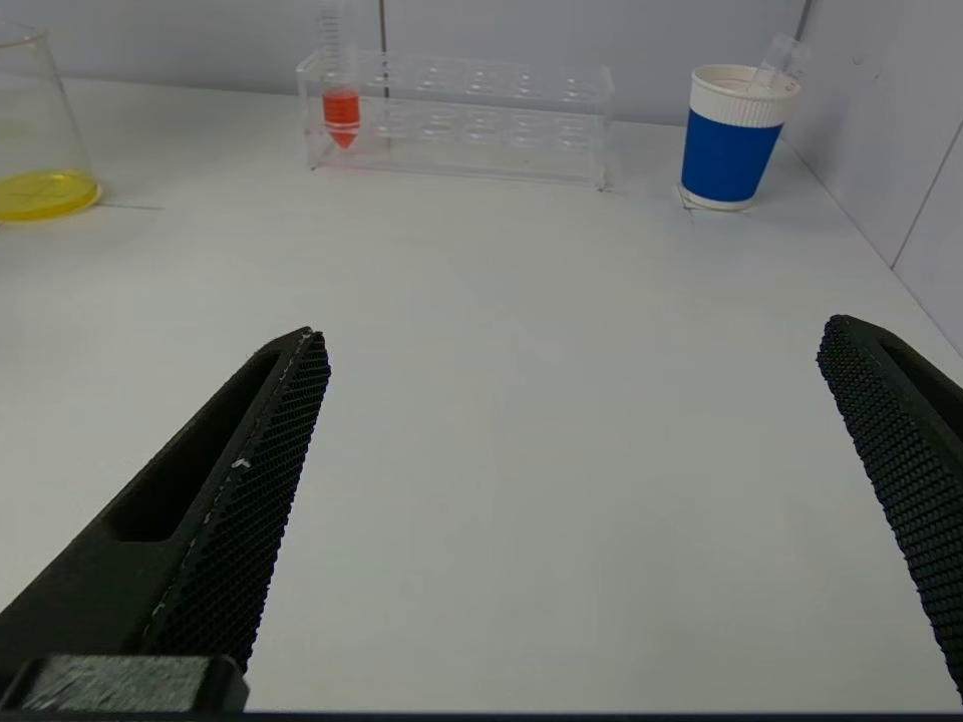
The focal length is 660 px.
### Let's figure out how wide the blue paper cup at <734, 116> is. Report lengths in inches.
2.5in

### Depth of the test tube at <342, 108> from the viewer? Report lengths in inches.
19.7in

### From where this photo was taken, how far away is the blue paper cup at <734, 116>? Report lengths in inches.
17.9in

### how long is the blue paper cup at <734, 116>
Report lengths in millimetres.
110mm

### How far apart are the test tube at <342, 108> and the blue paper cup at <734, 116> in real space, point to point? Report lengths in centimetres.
29.2cm

